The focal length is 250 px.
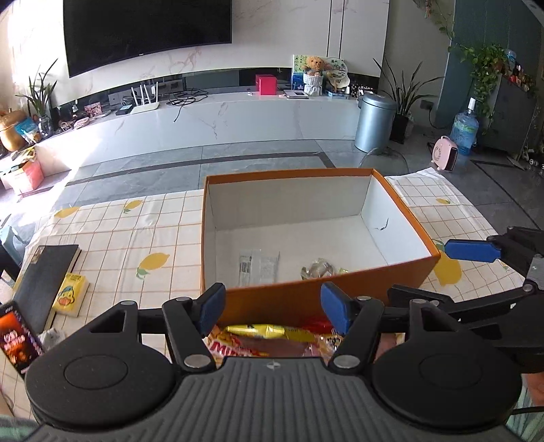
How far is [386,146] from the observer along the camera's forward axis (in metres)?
1.589

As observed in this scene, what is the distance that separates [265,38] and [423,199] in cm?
150.7

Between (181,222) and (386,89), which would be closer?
(181,222)

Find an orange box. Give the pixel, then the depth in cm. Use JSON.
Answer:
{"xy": [306, 301], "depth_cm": 26.3}

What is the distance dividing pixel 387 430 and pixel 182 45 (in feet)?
5.801

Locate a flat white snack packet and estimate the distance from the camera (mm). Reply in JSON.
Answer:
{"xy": [258, 266], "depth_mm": 377}

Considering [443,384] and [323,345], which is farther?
[323,345]

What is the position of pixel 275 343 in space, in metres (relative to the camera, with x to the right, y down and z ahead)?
(0.003, 0.128, 0.260)

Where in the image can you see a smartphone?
(17, 337)

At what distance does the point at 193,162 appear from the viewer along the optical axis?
1.435 m

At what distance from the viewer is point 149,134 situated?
1435mm

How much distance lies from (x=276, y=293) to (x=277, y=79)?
1795 millimetres

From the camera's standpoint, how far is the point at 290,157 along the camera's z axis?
1497mm

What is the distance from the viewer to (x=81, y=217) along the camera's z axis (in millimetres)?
462

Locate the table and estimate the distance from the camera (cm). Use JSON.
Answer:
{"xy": [136, 231], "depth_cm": 43.6}

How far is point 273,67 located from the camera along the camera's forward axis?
5.006 ft

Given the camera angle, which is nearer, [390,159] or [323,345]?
[323,345]

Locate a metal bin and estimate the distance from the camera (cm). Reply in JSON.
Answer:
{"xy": [374, 122], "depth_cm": 145.9}

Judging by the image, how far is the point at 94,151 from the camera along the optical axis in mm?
1391

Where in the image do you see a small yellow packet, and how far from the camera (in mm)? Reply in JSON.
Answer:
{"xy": [71, 294], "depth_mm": 300}

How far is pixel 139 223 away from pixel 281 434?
49.5 centimetres

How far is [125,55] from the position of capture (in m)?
1.151

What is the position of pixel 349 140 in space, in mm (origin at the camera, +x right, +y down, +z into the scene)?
(563, -638, 1738)
